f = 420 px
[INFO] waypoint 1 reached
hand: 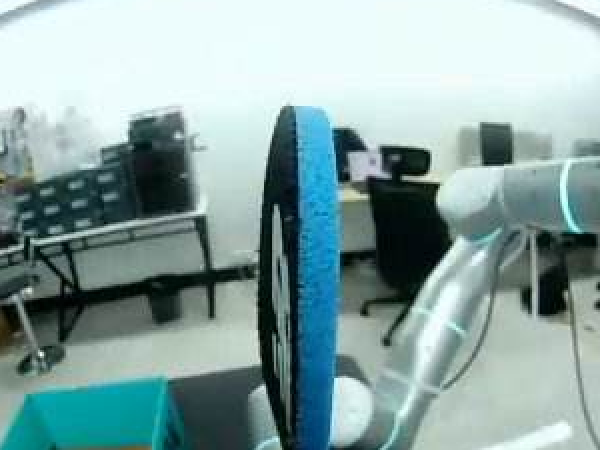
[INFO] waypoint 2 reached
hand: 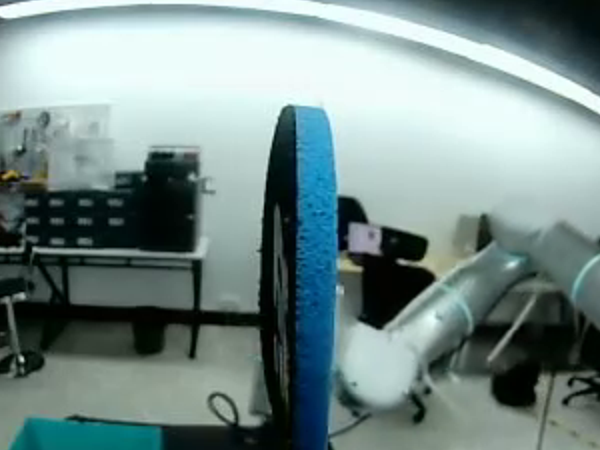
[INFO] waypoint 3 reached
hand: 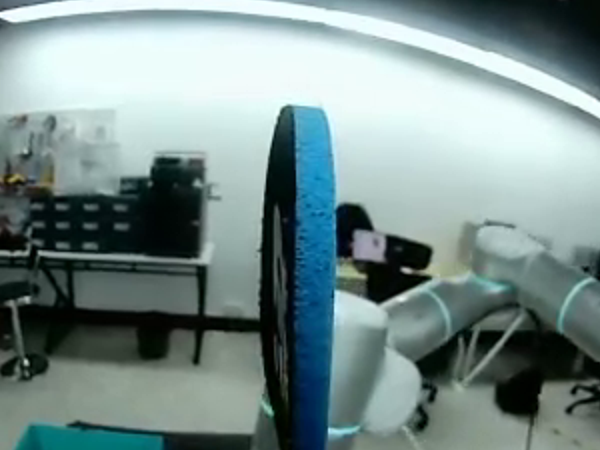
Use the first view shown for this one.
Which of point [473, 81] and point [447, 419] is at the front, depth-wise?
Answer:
point [447, 419]
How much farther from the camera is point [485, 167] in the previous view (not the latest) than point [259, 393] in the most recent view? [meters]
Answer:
0.96 m
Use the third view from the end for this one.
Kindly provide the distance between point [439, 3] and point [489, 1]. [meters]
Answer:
about 0.52 m
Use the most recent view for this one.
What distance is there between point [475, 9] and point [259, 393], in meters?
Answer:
about 3.20 m
